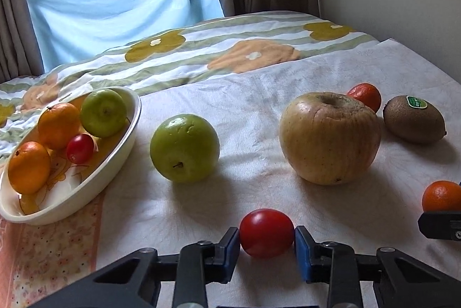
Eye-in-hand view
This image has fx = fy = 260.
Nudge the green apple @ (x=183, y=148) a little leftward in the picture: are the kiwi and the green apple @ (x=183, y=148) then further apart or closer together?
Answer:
further apart
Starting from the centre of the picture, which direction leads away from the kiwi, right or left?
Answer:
left
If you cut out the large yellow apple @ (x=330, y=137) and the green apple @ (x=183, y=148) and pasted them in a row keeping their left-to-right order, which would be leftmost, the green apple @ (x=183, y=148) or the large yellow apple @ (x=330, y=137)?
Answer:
the green apple
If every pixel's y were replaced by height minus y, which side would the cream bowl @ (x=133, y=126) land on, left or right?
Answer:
left
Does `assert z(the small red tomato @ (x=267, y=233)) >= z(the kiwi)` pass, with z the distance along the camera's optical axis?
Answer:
no
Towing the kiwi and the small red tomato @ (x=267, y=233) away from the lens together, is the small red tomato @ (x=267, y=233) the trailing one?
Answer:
yes
